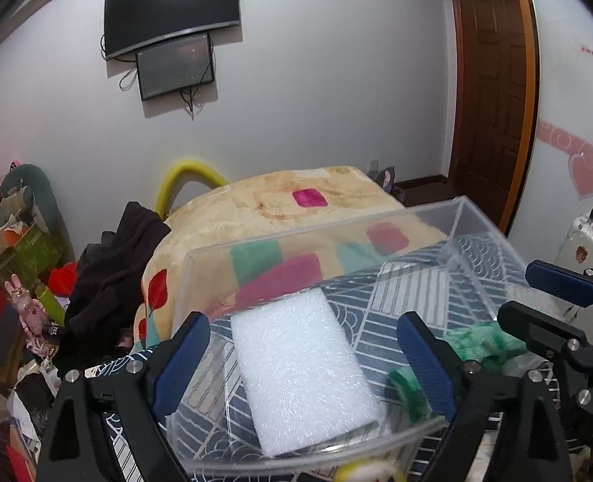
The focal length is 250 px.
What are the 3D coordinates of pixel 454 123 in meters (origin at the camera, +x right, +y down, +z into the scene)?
(1.356, -1.030, 1.685)

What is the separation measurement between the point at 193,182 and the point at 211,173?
12.0cm

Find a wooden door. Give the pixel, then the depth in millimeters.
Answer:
(491,84), 1155 millimeters

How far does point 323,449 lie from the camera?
0.125 m

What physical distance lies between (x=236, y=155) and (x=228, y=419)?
1.393 meters

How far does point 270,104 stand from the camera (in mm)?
1266

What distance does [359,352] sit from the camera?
18.2cm

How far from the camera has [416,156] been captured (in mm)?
1839

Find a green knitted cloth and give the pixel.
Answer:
(484, 342)

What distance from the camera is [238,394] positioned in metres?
0.167

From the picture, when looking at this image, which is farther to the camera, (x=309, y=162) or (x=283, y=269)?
(x=309, y=162)

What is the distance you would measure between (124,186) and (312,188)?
113.1 cm

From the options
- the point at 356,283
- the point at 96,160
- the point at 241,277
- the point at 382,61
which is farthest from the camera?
the point at 382,61

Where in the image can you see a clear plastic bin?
(484, 231)

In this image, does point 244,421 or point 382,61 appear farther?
point 382,61

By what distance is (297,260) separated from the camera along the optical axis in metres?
0.205

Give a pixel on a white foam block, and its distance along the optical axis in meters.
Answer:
(303, 370), 0.148 meters

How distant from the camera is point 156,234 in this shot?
635 mm

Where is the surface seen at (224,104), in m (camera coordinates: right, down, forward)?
(-0.394, -0.739, 1.176)

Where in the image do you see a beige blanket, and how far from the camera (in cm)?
[271, 202], 68.5 cm

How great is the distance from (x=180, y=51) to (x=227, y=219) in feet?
3.337

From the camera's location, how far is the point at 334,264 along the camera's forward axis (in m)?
0.217
